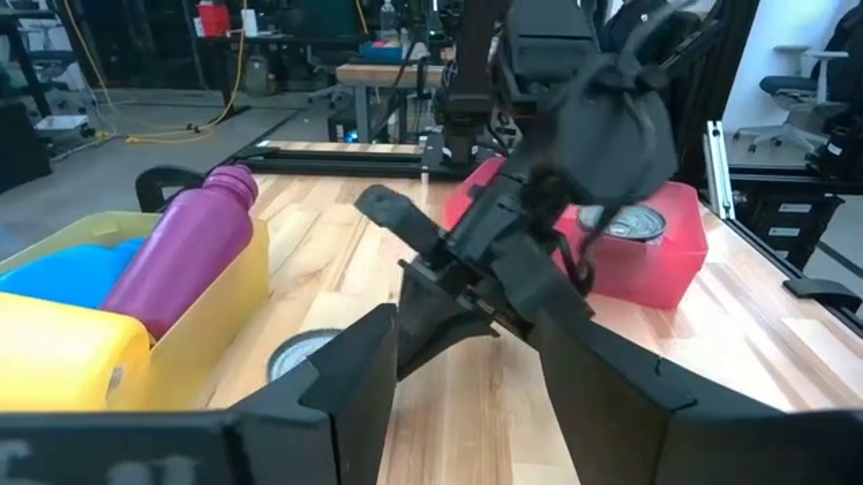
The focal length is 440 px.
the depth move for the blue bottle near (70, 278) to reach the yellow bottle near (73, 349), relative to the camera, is closer
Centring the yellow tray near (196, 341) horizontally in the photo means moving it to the right.
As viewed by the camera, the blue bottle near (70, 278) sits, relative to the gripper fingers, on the left.
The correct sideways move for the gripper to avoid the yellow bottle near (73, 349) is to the right.
